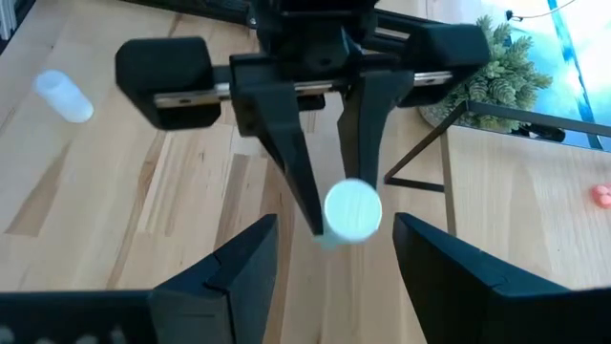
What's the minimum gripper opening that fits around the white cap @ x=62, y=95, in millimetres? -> 34 millimetres
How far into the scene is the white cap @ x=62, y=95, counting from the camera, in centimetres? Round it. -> 33 centimetres
